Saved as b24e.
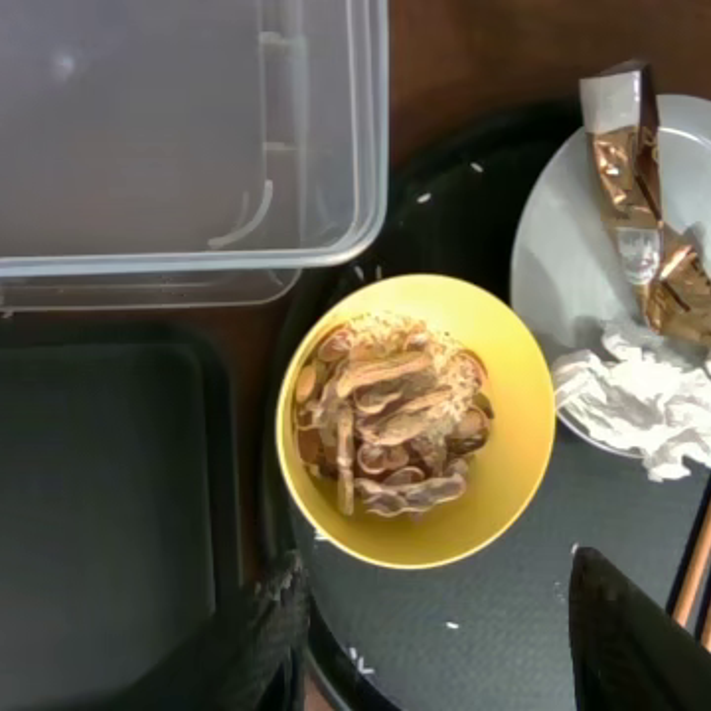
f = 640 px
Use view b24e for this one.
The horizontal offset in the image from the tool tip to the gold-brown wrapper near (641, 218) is 9.4cm to the right.
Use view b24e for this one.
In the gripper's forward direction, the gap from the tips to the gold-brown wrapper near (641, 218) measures 23.0cm.
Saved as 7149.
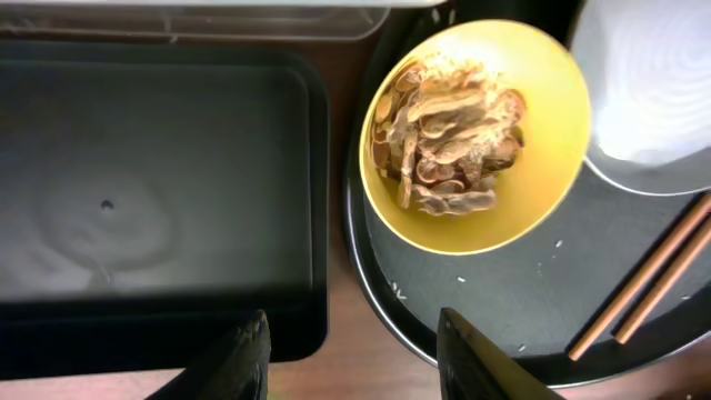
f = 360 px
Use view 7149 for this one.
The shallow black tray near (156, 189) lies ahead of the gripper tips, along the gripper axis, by 12.8cm.
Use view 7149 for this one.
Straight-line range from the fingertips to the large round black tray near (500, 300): 22.3cm.
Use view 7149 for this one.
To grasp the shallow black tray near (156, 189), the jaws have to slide left.
